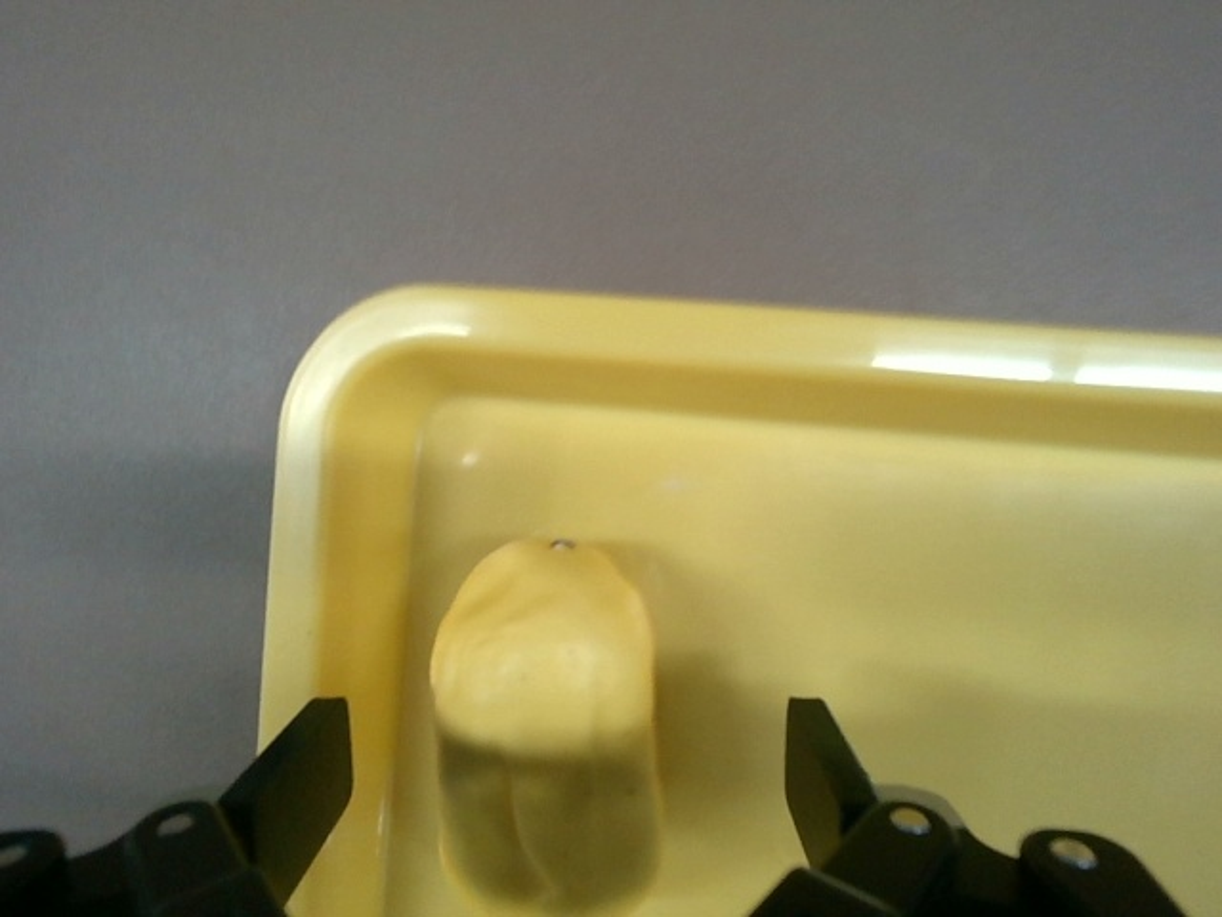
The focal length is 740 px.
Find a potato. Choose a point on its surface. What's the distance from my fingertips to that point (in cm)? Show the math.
Where the fingertips would meet: at (570, 746), depth ≈ 16.4 cm
Potato: at (548, 717), depth ≈ 16.5 cm
Ahead = object depth − fingertip depth = 16.5 − 16.4 = 0.1 cm
Right of the fingertips ≈ -0.5 cm
Down from the fingertips ≈ -0.6 cm
Straight-line distance = √(ahead² + right² + down²) = √(0.1² + (-0.5)² + (-0.6)²) = 0.8 cm
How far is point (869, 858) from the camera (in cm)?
9.7
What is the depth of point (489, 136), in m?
0.20
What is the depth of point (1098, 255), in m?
0.18
